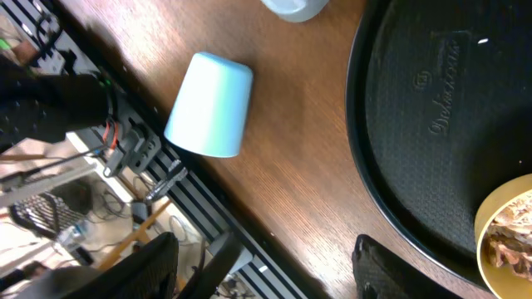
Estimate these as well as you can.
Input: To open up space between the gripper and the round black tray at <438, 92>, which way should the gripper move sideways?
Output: left
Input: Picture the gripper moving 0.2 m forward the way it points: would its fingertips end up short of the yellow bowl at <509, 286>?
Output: no
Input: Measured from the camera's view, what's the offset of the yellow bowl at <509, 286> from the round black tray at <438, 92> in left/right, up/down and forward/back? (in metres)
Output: right by 0.046 m; down by 0.156 m; back by 0.014 m
